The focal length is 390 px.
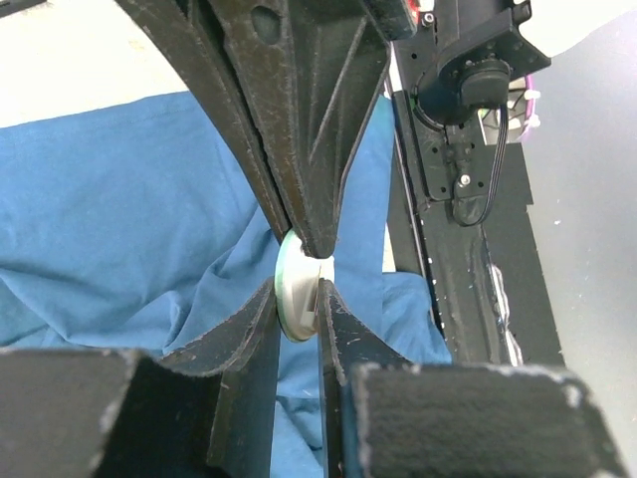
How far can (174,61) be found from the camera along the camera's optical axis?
10.3cm

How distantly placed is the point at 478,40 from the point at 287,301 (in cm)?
23.4

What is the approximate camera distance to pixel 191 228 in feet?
1.131

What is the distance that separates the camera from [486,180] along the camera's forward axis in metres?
0.381

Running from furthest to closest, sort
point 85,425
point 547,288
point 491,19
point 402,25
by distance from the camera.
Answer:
point 547,288 > point 491,19 > point 402,25 > point 85,425

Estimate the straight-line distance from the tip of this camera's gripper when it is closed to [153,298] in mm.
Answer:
229

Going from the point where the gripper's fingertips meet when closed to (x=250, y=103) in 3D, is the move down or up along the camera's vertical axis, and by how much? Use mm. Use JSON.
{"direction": "up", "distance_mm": 55}

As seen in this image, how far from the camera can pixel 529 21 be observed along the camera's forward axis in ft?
0.782

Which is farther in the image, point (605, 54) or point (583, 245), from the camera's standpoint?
point (605, 54)

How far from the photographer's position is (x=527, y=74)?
0.928 ft

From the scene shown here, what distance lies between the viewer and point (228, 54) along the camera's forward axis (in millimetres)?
97

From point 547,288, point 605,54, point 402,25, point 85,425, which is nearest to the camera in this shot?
point 85,425

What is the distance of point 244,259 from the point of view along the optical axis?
1.020 feet

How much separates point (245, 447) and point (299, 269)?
68 mm

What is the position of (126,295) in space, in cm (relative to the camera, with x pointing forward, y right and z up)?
(32.8, -16.1, -4.6)

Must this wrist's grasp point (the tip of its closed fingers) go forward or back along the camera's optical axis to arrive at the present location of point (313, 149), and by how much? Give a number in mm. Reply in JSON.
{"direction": "back", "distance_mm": 27}

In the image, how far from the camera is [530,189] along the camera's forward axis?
0.395 m

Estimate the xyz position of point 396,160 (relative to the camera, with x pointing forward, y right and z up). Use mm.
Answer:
(389, 79, 81)

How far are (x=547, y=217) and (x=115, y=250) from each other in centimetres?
41.4

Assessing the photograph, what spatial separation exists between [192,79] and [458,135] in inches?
13.03

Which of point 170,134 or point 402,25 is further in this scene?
point 170,134

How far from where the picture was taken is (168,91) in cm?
36.4

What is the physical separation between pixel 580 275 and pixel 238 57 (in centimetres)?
41.7

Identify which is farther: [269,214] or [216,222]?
[216,222]

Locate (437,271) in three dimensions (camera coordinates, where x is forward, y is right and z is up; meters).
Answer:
(0.372, 0.115, -0.029)

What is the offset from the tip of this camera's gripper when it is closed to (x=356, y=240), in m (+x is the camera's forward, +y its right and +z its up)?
(0.212, 0.043, 0.019)

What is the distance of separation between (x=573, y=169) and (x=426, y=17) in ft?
0.724
